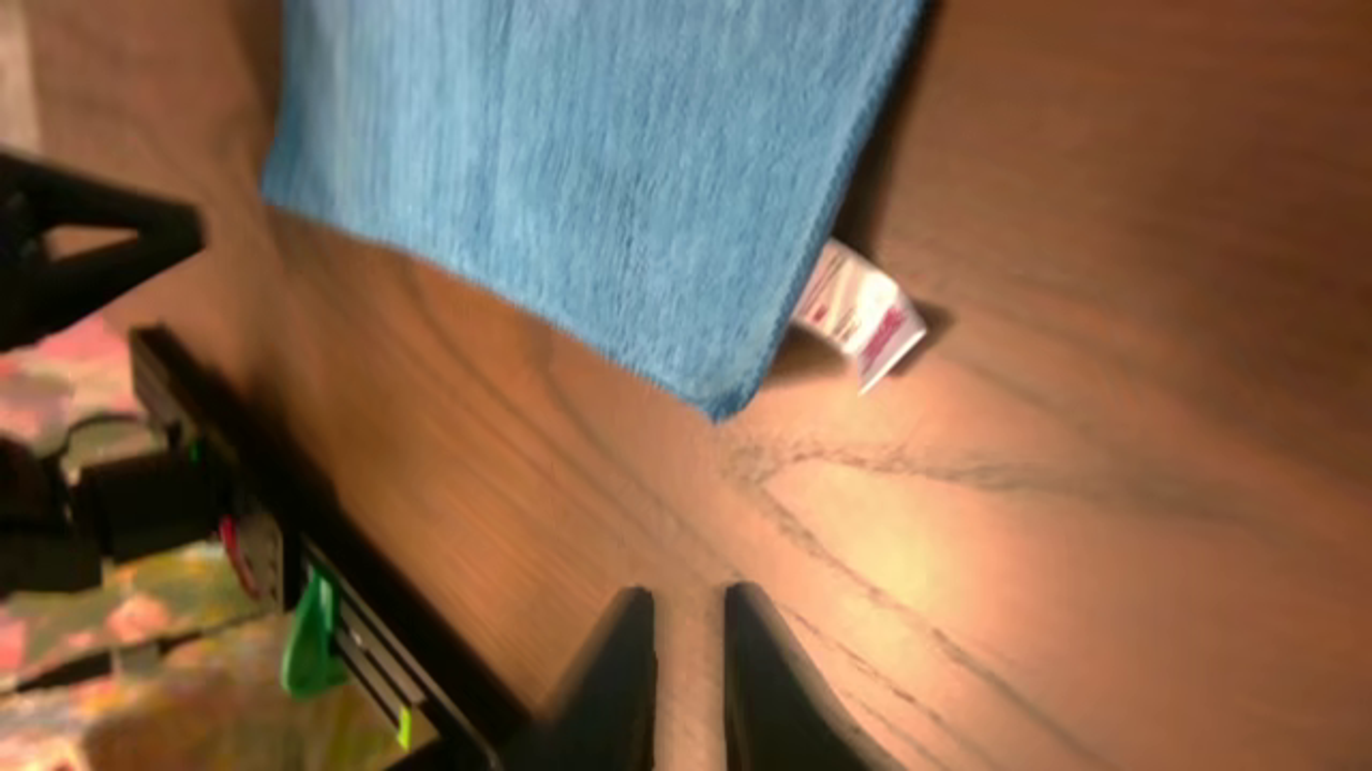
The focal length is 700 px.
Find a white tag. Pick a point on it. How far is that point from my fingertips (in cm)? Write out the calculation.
Where the fingertips would meet: pixel (678, 637), depth: about 9.5 cm
White tag: pixel (854, 309), depth: about 16.6 cm
Forward = object depth - fingertip depth = 16.6 - 9.5 = 7.1 cm
Right of the fingertips: about 4.2 cm
Down from the fingertips: about -5.2 cm
Distance = sqrt(forward^2 + right^2 + down^2) = sqrt(7.1^2 + 4.2^2 + (-5.2)^2) = 9.8 cm
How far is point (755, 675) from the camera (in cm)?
6.8
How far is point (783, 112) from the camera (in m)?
0.170
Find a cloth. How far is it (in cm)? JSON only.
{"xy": [592, 148], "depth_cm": 21.2}
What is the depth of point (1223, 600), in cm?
13.0
